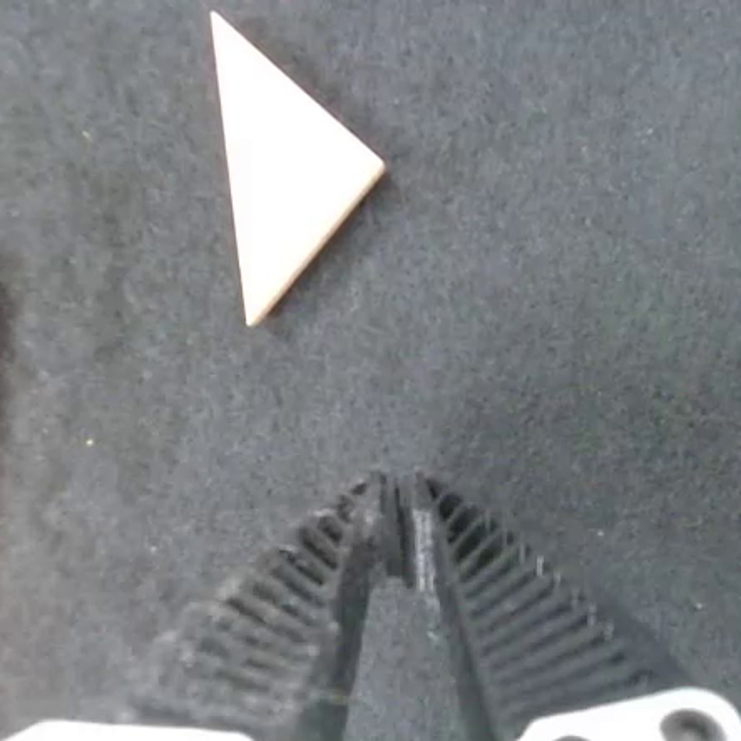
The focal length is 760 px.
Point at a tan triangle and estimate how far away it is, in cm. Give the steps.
Position in the image: (291, 159)
Edges: (228, 169), (371, 152)
Size in the image = √((371 - 228)² + (169 - 152)²) = 144 px
True size ≈ 2.3 cm
Distance = focal length · true size / size in the image = 760 · 2.3 / 144 = 12.1 cm
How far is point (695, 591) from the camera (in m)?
0.14
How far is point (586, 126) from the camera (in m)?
0.13
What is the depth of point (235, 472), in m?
0.14
